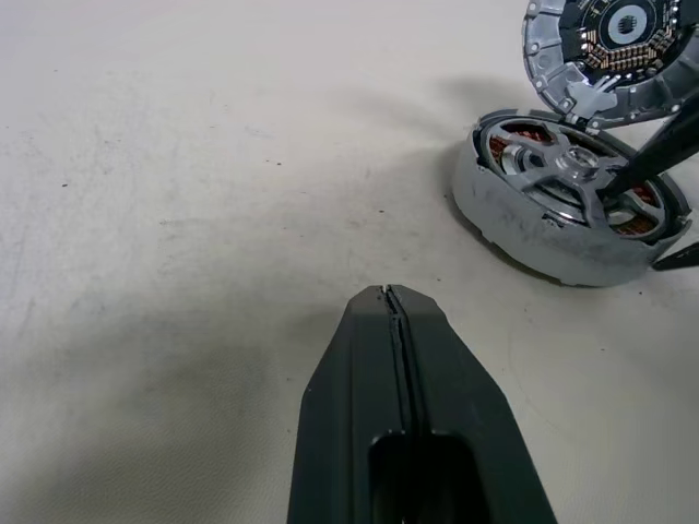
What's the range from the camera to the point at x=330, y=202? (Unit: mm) 181
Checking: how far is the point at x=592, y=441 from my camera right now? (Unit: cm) 12.7
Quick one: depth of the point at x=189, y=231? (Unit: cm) 15.9
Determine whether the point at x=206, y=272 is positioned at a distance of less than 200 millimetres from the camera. Yes.
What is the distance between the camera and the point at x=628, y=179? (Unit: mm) 160
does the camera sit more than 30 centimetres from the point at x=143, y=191 No.
